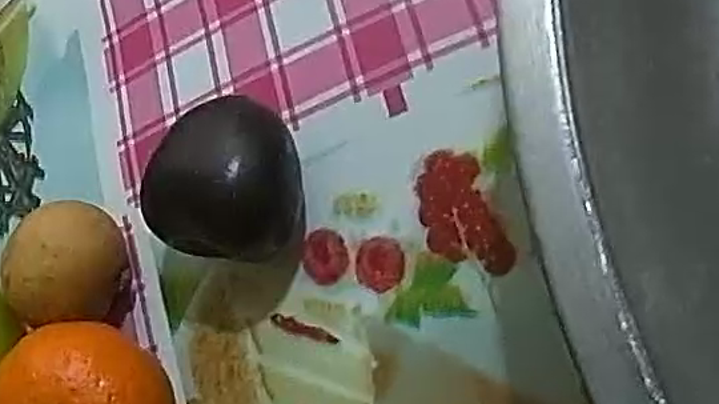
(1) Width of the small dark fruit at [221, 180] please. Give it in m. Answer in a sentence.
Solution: A gripper closing on the small dark fruit at [221, 180] needs an opening of about 0.027 m.
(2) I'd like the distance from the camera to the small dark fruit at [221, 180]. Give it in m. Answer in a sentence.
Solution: The picture puts the small dark fruit at [221, 180] at a depth of 0.130 m.
